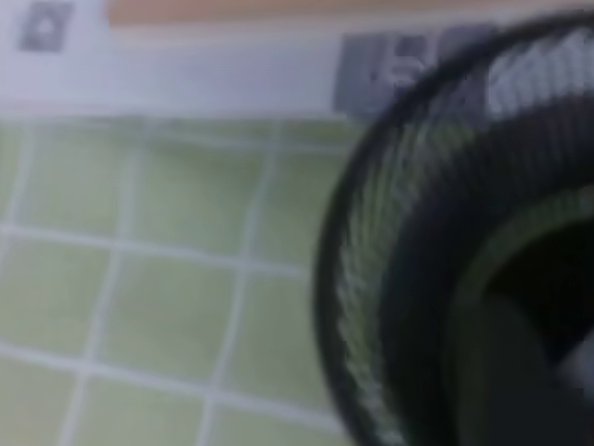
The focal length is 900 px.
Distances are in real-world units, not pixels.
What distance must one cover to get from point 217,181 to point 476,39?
0.312 ft

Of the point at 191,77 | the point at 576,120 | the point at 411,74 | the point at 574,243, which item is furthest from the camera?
the point at 191,77

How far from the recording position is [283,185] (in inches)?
11.10

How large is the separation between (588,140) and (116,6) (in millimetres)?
161

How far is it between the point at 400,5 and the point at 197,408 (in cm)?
13.0

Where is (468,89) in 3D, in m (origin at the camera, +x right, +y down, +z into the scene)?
(0.034, -0.026, 0.178)

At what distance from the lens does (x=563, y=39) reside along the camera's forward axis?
0.172m

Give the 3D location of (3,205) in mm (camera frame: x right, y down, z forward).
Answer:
(-104, -6, 318)

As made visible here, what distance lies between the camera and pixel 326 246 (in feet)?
0.543

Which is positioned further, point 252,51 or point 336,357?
point 252,51

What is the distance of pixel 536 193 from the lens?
202mm

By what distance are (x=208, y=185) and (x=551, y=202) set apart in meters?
0.123

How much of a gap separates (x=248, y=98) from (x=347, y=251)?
0.364 ft

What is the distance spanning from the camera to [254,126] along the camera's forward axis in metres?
0.292

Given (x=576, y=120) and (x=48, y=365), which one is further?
(x=48, y=365)

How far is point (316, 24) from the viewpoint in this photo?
10.25 inches

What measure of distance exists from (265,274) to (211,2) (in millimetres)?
85

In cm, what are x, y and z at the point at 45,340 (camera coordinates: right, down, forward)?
(-8.2, 3.8, 29.5)

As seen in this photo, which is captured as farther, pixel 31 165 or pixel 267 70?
pixel 31 165

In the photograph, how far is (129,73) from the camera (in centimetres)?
28.8

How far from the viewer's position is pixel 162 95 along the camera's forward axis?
28.1 centimetres

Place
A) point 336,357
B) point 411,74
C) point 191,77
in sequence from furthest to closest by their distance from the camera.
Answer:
point 191,77, point 411,74, point 336,357

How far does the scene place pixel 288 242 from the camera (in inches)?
10.86
